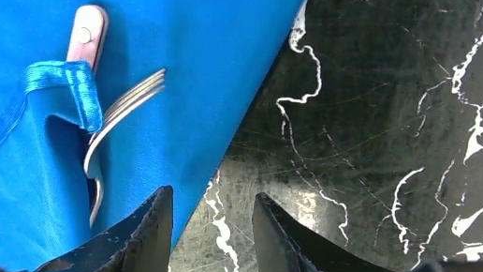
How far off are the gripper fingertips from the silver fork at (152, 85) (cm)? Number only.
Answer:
5.2
